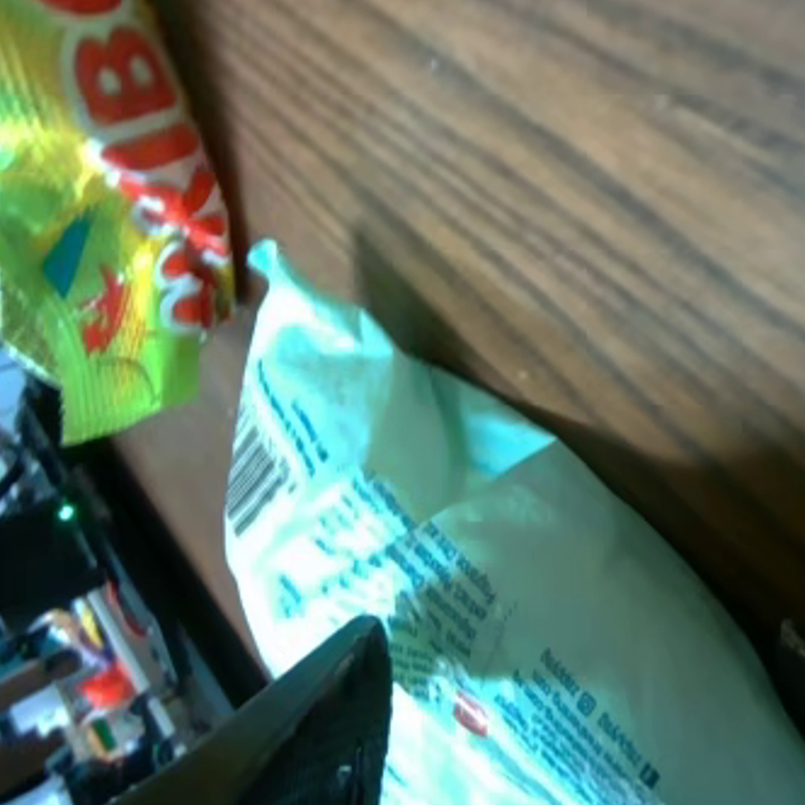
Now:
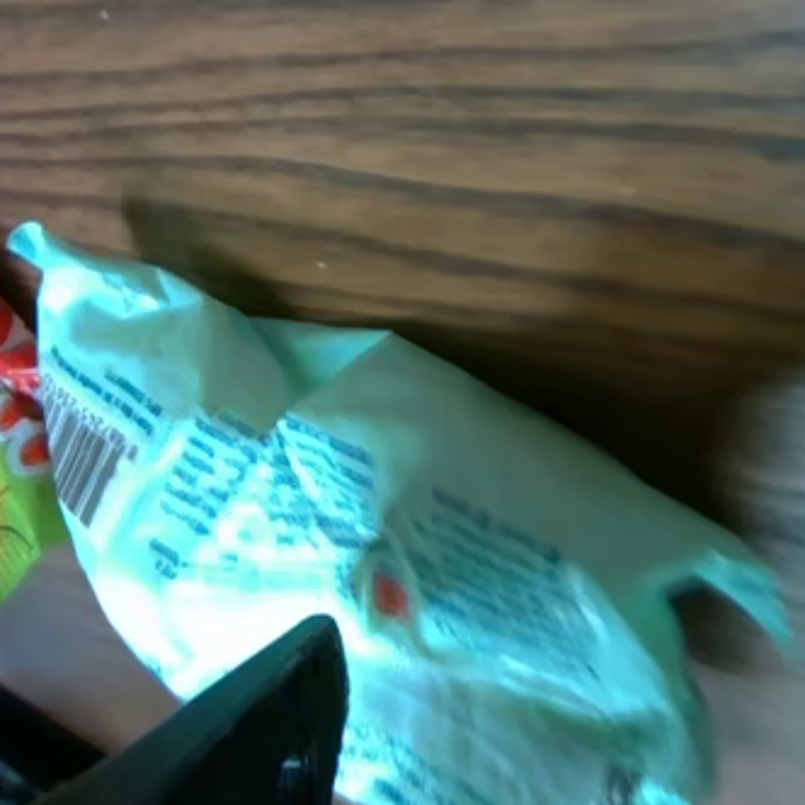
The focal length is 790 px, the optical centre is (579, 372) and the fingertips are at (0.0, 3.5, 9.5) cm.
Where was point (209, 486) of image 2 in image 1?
[346, 545]
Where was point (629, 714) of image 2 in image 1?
out of view
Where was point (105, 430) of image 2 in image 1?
[277, 455]
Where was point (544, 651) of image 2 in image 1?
out of view
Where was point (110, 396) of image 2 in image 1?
[289, 425]
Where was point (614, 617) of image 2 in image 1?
out of view
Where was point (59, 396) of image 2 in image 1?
[251, 407]
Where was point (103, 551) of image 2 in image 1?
[245, 567]
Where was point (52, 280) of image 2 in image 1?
[275, 293]
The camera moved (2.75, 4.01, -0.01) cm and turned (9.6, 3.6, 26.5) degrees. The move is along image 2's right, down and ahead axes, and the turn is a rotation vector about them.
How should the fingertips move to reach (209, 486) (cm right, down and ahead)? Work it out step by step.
Match in image 1: (346, 545)
Lens distortion: small
Without the rotation = (346, 545) rotated by (-9.6, -3.6, -26.5) degrees = (419, 798)
Disparity in y = 798 - 486 = 312 px
Pixels from centre = 798 - 372 = 426 px
Depth = (focal length × move down - pixels from centre × move ahead) / disparity = (790 × 4.01 - 426 × (-0.01)) / 312 = (3167.9 - (-4.26)) / 312 = 3172.16 / 312 = 10.2 cm
Right of the camera = (x - centre x) × depth / focal length = (209 - 579) × 10.2 / 790 = -4.8 cm
Down from the camera = (y - centre y) × depth / focal length = (486 - 372) × 10.2 / 790 = 1.5 cm
Offset = (right, down, depth) - fingertips = (-4.8, 1.5, 10.2) - (0.0, 3.5, 9.5) = (-4.8, -2.0, 0.7) cm
Is that point where the fingertips would close? maybe
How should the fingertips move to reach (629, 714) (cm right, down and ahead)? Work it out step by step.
Match in image 1: out of view, so can't triangulate
Estimated depth ≈ 9.5 cm
Right of the camera = (x - centre x) × depth / focal length = (629 - 579) × 9.5 / 790 = 0.6 cm
Down from the camera = (y - centre y) × depth / focal length = (714 - 372) × 9.5 / 790 = 4.1 cm
Offset = (right, down, depth) - fingertips = (0.6, 4.1, 9.5) - (0.0, 3.5, 9.5) = (0.6, 0.6, 0.0) cm
Is that point where the fingertips would close? yes
